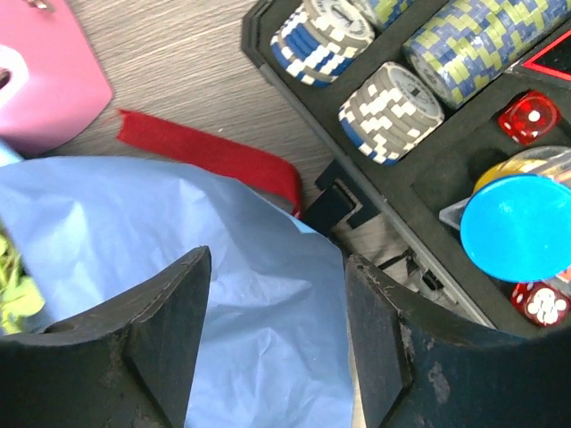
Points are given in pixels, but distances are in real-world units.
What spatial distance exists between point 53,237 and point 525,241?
24.0 cm

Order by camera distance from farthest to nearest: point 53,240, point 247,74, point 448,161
point 247,74 > point 53,240 > point 448,161

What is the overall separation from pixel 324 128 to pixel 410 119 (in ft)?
0.143

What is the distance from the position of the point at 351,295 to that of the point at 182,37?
8.82 inches

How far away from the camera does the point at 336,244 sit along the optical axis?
25.0 cm

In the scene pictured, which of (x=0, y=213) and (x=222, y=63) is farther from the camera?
(x=222, y=63)

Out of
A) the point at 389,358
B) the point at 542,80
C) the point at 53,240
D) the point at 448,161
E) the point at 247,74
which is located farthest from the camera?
the point at 247,74

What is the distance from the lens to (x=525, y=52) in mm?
164

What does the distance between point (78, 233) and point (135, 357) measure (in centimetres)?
16.3

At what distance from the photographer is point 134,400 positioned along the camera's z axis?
75 millimetres

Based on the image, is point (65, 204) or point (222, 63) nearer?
point (65, 204)

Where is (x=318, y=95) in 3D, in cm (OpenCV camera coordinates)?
(1.7, -6.0, 19.6)

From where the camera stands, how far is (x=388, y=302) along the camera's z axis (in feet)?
0.302

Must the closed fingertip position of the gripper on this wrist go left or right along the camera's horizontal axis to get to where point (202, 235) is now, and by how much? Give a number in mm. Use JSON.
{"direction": "left", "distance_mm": 39}

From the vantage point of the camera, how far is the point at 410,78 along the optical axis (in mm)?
190

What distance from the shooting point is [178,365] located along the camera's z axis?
0.106 metres

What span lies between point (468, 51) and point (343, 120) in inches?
2.34

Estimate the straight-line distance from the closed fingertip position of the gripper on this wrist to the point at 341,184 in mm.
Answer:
73

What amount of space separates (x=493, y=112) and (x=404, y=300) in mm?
124

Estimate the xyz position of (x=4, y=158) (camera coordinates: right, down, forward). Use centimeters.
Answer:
(-18.8, -3.7, 25.5)

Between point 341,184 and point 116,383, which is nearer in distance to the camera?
point 116,383

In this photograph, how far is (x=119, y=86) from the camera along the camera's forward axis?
28.4cm

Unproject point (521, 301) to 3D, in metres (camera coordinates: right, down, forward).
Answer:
(0.110, 0.041, 0.179)

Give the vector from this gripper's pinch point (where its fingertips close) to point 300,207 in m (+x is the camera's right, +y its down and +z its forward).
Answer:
(0.014, -0.022, 0.108)

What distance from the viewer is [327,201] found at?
0.699 feet

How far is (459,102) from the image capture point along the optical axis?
17.3 centimetres

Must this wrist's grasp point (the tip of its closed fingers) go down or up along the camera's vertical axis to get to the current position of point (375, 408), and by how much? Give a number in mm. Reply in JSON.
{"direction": "down", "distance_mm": 33}
